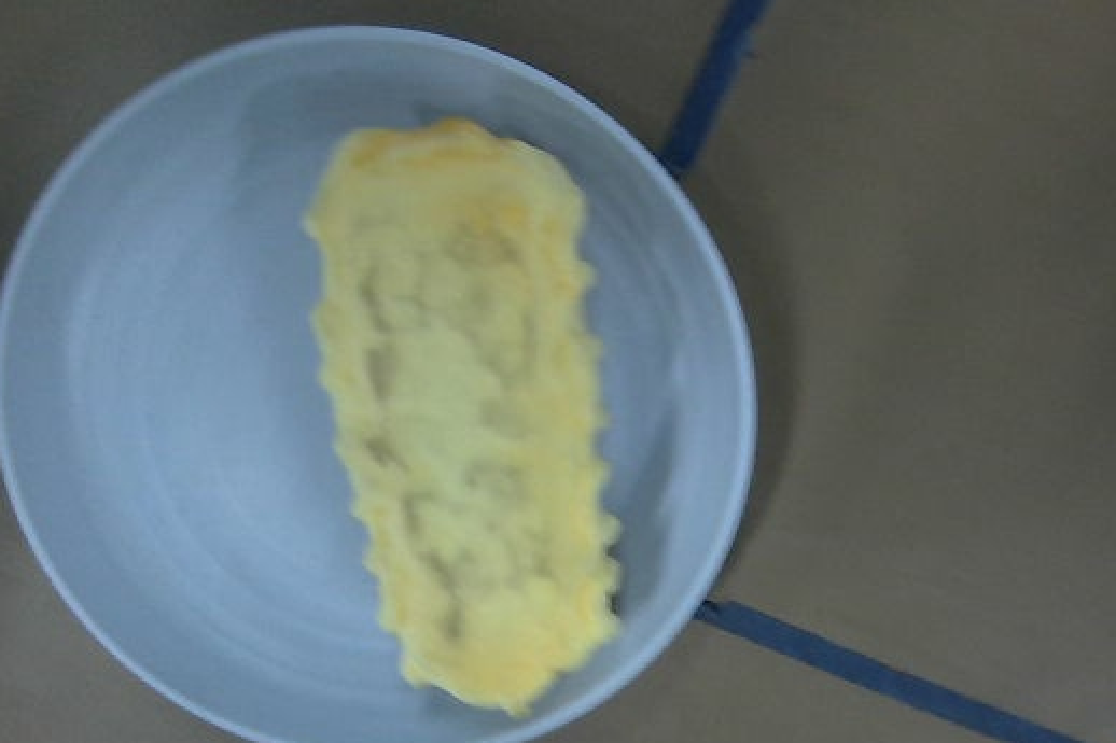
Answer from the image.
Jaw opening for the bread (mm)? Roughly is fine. 66 mm
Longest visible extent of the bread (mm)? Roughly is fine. 152 mm
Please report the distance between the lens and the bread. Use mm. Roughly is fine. 249 mm
